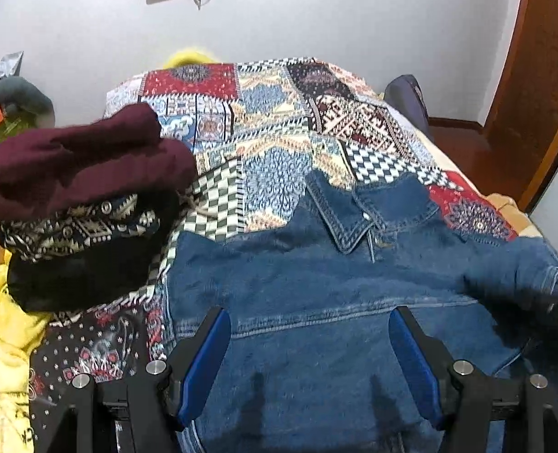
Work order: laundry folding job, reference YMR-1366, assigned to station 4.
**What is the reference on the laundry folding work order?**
The reference on the work order is YMR-1366.

**Find how much deeper the quilt-covered bed at 263,96 is than the surface at 294,408 in this image. Roughly is fine.**
47 cm.

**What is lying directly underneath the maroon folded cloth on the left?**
Black and patterned fabrics

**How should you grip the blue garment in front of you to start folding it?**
Pinch the fabric gently near an edge and lift slowly so it doesn't bunch up.

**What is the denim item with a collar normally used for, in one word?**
Wearing

